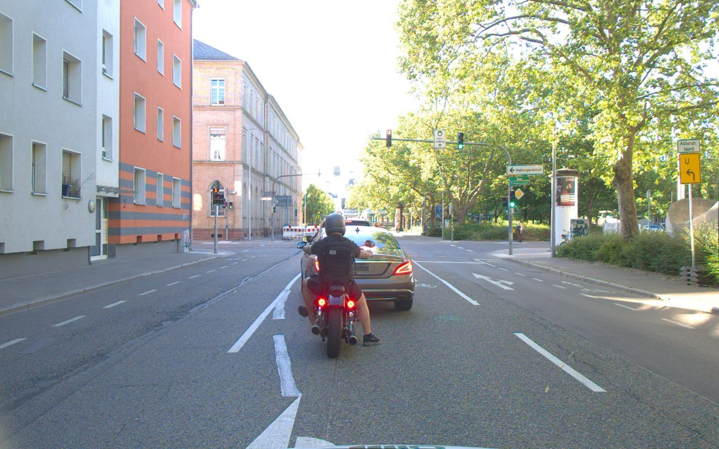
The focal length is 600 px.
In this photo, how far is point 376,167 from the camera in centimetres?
7656

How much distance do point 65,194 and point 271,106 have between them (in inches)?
1834

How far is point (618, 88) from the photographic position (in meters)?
17.8

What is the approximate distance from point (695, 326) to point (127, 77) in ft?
66.1

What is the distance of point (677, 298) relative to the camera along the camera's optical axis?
42.5 ft

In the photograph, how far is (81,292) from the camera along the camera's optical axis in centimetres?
1355

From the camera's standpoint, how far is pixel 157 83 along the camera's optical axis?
84.8ft

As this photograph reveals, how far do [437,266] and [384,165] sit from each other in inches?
2237

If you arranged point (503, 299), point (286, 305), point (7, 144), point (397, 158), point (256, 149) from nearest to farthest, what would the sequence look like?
point (286, 305) < point (503, 299) < point (7, 144) < point (256, 149) < point (397, 158)

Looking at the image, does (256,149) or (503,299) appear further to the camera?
(256,149)

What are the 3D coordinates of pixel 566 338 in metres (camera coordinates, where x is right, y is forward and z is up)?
(2.76, 8.27, -1.54)

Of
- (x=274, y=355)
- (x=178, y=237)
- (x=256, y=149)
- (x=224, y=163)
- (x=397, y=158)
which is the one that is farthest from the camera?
(x=397, y=158)

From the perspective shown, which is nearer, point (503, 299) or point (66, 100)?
point (503, 299)

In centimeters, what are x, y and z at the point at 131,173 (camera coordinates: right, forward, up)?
(-883, 2284, 170)

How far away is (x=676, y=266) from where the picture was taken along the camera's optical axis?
1659 cm

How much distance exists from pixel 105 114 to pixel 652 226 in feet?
59.8

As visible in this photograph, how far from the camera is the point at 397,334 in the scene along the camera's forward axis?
8287 millimetres

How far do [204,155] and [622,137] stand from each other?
34.8 metres

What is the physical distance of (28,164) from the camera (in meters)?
15.6

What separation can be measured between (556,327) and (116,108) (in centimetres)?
1795

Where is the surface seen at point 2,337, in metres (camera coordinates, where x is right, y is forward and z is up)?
(-5.08, 8.46, -1.56)

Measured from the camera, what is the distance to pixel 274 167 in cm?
6643

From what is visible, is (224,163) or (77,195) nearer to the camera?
(77,195)
